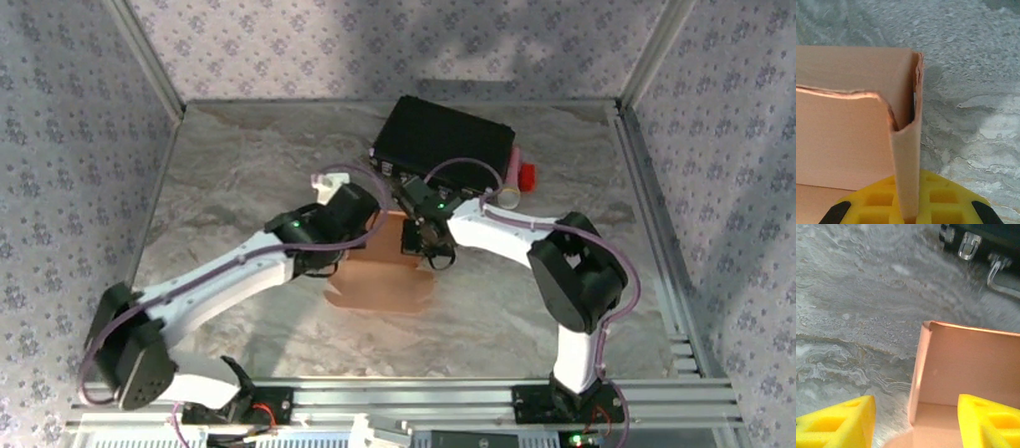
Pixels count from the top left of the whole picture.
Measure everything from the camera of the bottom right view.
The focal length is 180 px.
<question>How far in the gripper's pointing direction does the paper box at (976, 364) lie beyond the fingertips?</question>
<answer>4.8 in</answer>
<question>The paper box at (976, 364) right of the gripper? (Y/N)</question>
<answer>Y</answer>
